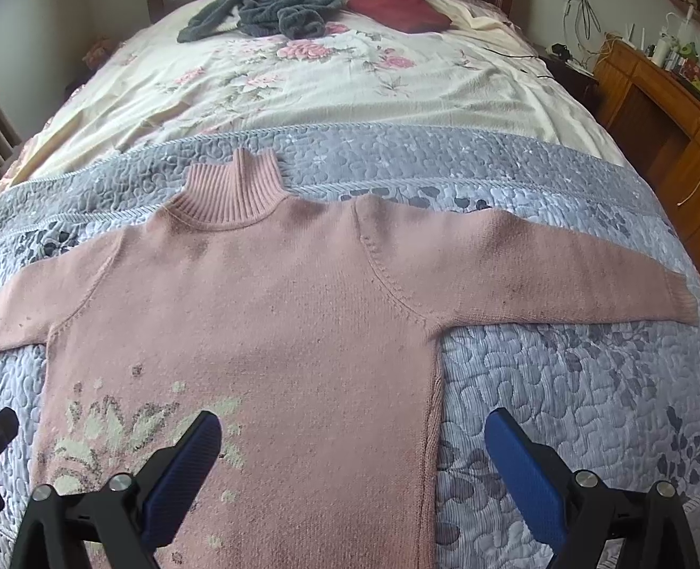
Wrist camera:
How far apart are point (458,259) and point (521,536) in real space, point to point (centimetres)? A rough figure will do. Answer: 29
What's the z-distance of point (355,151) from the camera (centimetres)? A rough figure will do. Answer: 47
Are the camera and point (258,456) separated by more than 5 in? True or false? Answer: true
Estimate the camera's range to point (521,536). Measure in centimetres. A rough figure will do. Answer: 19
